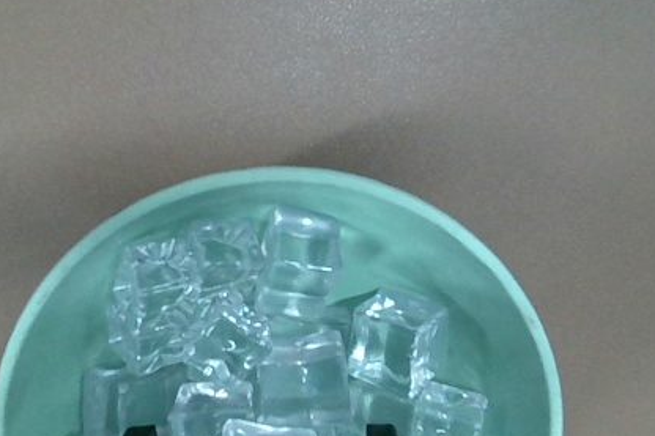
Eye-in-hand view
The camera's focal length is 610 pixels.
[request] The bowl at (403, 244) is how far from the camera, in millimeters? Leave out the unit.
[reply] 169
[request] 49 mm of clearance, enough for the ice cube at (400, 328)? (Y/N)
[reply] Y
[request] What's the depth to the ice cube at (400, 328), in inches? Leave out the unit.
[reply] 7.1
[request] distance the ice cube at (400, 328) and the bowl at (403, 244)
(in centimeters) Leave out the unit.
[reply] 2.8
